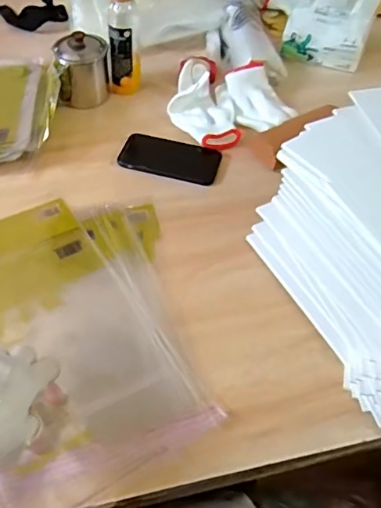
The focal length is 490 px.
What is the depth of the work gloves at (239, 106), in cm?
82.3
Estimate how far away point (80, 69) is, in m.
0.793
